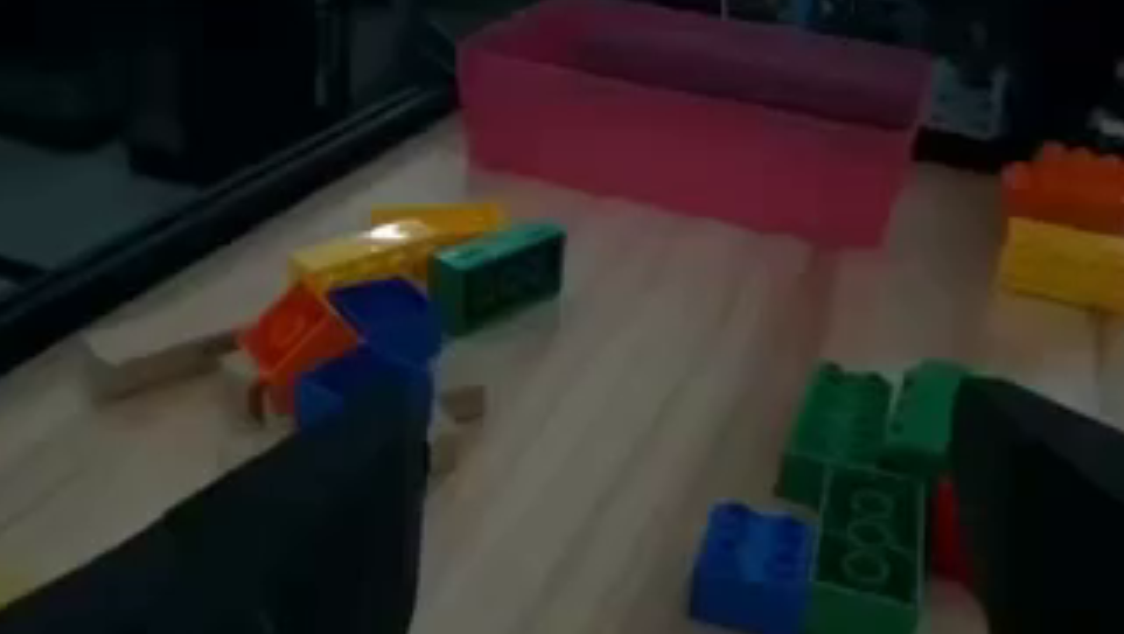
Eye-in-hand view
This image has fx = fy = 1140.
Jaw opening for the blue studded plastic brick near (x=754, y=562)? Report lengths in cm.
3.1 centimeters
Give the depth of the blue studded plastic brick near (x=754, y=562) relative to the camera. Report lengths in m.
0.330 meters
